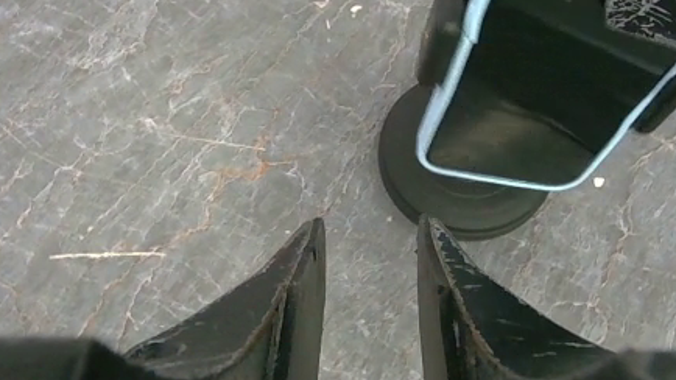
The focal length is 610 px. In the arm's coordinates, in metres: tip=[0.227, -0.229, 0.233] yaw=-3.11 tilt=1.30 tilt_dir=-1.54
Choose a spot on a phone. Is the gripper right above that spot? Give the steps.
Phone: at (544, 89)
Where the gripper would land: (375, 345)
Gap right in the picture: about 0.064 m
Gap up in the picture: about 0.073 m
Picture right, in the arm's axes = (cos(yaw), sin(yaw)) = (cos(-3.11), sin(-3.11)) = (-1.000, -0.032)
Picture up, in the arm's axes = (-sin(yaw), cos(yaw)) = (0.032, -1.000)
Move = gap right * picture right + gap up * picture up = 0.064 * (-1.000, -0.032) + 0.073 * (0.032, -1.000) = (-0.062, -0.075) m
Goal = tip + move = (0.227, -0.229) + (-0.062, -0.075) = (0.165, -0.304) m
Distance to move = sqrt((-0.062)^2 + (-0.075)^2) = 0.097 m
Lined up (within 0.02 m)? 0.097 >= 0.02, so no
